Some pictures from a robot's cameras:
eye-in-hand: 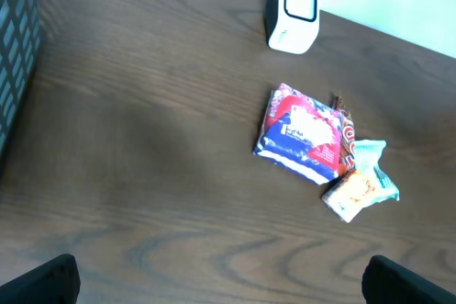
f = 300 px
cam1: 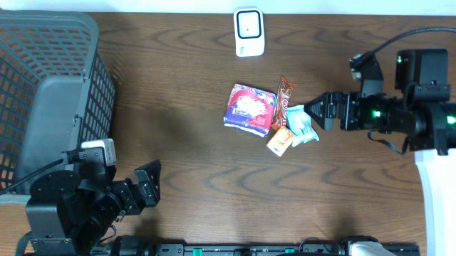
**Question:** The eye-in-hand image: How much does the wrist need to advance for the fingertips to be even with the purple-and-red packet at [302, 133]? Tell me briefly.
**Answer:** 14.0 inches more.

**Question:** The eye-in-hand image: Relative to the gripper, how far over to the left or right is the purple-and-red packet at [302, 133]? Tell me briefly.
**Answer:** Roughly 4.9 inches right.

